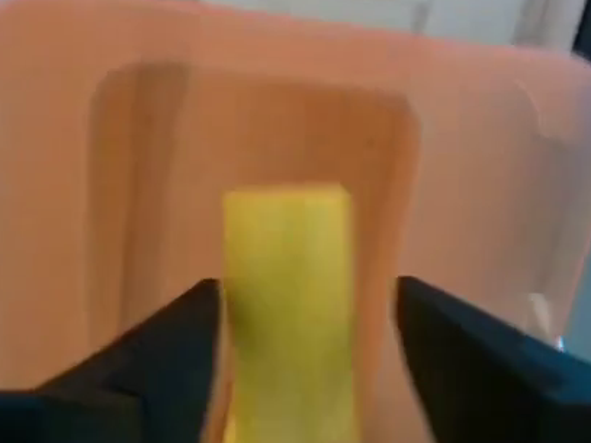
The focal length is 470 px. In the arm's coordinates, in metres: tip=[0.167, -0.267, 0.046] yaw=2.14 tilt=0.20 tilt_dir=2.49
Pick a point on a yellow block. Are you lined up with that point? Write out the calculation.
Yellow block: at (288, 314)
Going straight down, the gripper lands at: (306, 300)
Error right in the image ≈ -0.007 m
Error up in the image ≈ 0.003 m
Image right, in the arm's axes = (cos(yaw), sin(yaw)) = (cos(2.14), sin(2.14)) = (-0.539, 0.842)
Image up, in the arm's axes = (-sin(yaw), cos(yaw)) = (-0.842, -0.539)
Move = error right · image right + error up · image up = -0.007 · (-0.539, 0.842) + 0.003 · (-0.842, -0.539) = (0.001, -0.008) m
New position = tip + move = (0.167, -0.267) + (0.001, -0.008) = (0.168, -0.275) m
Length of the move = √(0.001² + (-0.008)²) = 0.008 m
Lined up (within 0.02 m)? 0.008 < 0.02, so yes
